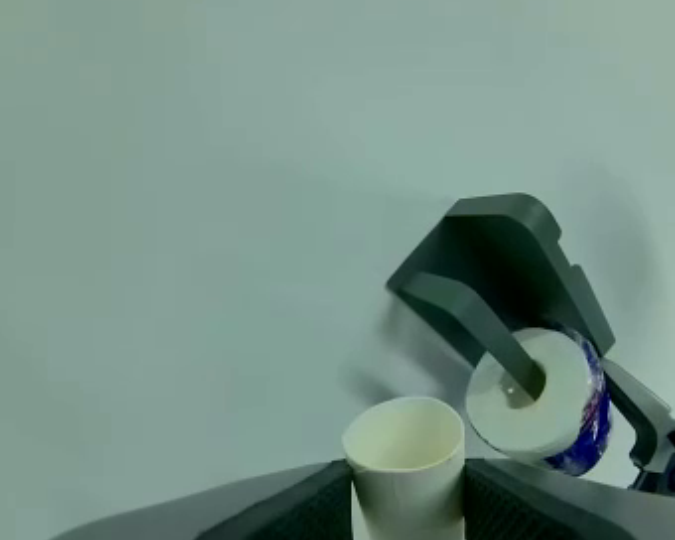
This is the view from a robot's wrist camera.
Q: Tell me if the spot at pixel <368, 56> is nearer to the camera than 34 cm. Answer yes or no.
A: yes
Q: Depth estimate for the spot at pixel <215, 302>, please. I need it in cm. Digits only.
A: 21.9
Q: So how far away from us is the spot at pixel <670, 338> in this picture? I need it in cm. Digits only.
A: 33.0
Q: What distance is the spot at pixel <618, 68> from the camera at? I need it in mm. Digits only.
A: 243
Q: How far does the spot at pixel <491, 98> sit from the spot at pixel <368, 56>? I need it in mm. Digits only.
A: 112
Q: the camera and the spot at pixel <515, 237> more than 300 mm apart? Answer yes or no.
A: no
